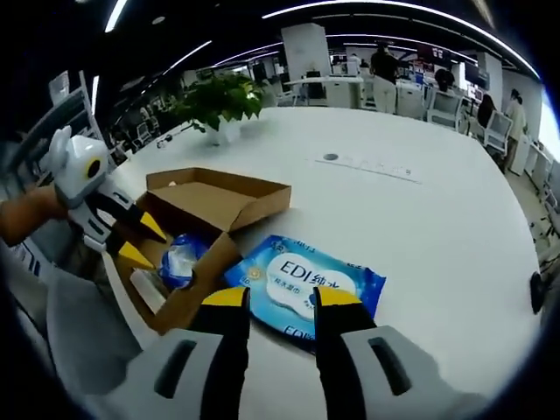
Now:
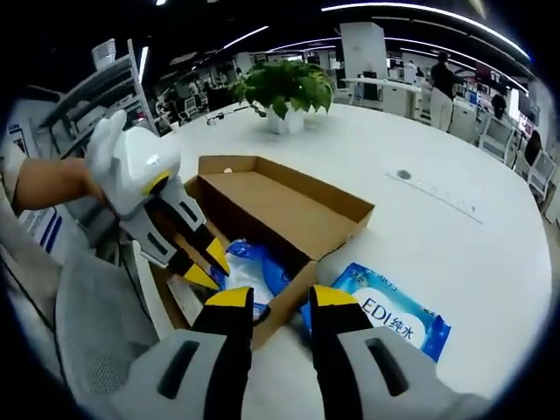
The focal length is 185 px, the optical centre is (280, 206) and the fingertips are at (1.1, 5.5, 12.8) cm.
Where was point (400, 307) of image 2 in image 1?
[321, 265]
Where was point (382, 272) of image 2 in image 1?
[299, 238]
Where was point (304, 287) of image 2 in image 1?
[222, 256]
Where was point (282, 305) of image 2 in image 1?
[205, 271]
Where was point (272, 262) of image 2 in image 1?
[203, 245]
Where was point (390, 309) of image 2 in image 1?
[310, 268]
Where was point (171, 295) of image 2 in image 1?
[135, 290]
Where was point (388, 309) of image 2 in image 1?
[308, 268]
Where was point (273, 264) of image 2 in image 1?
[204, 246]
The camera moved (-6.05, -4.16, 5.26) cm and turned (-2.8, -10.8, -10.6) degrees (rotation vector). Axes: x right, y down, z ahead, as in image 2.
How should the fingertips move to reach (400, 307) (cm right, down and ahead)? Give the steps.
Match in image 1: (321, 265)
Lens distortion: too large to triangulate
Depth: about 15.4 cm
Right of the camera: about 13.6 cm
Down from the camera: about 11.5 cm
Offset = (right, down, depth) - fingertips = (13.6, 11.5, 15.4) - (1.1, 5.5, 12.8) = (12.5, 6.0, 2.6) cm
Is that point where the fingertips would close? no
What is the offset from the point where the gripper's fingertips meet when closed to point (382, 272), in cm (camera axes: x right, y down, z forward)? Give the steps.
Match in image 1: (299, 238)
Lens distortion: too large to triangulate
Depth: about 22.7 cm
Right of the camera: about 14.8 cm
Down from the camera: about 9.6 cm
Offset = (right, down, depth) - fingertips = (14.8, 9.6, 22.7) - (1.1, 5.5, 12.8) = (13.7, 4.1, 9.9) cm
Is that point where the fingertips would close? no
